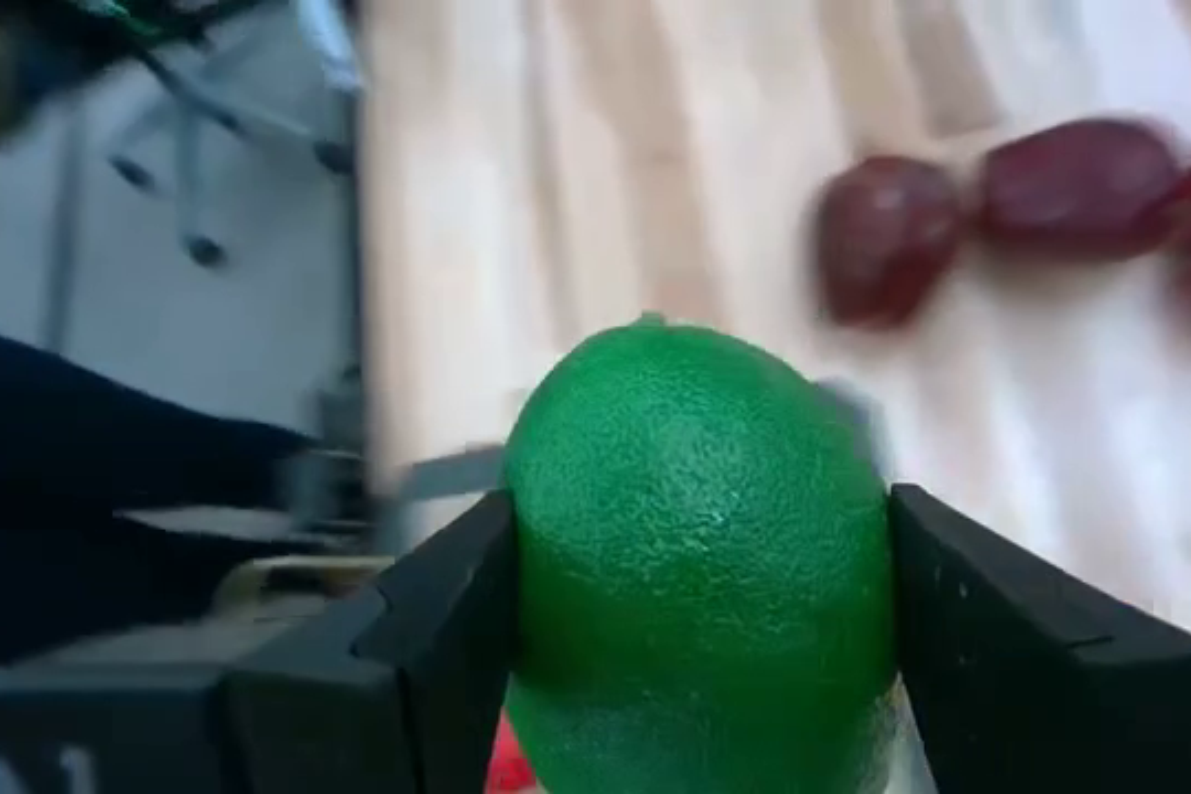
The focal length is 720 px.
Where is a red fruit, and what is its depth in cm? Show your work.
Location: (887, 208)
Edges: (883, 325), (893, 158)
Apparent size = sqrt((893 - 883)**2 + (325 - 158)**2) = 167 px
Actual size ~ 7.9 cm
Depth = focal length * actual size / apparent size = 720 * 7.9 / 167 = 34.1 cm
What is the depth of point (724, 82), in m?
0.445
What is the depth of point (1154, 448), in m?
0.327
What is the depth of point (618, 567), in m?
0.087
